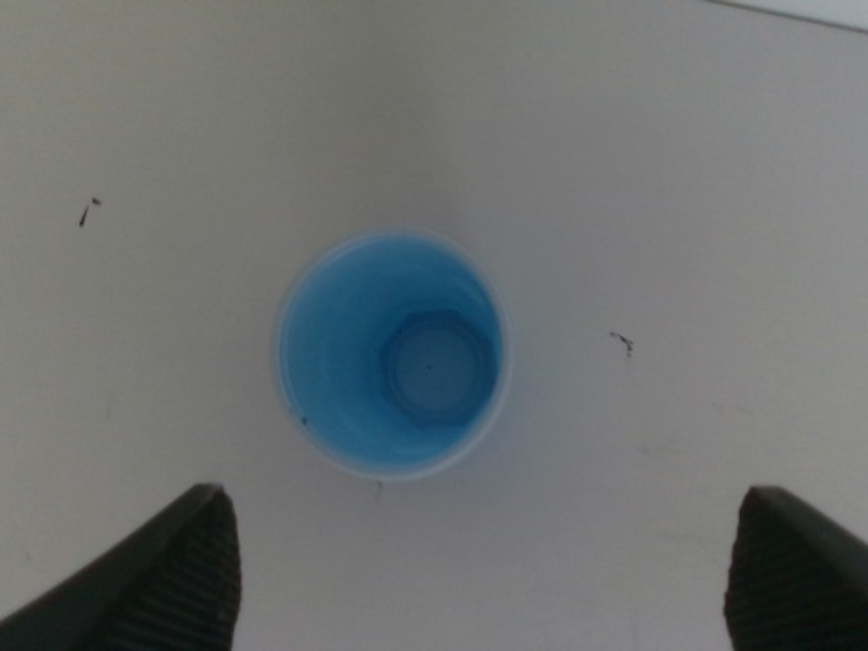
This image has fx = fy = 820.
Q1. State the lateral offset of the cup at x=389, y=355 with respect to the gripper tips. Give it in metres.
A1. Left 0.027 metres

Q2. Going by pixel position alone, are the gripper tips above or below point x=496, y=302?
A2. Below

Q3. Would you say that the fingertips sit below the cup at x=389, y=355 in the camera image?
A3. Yes

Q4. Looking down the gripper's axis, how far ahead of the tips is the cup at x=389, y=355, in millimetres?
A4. 188 millimetres

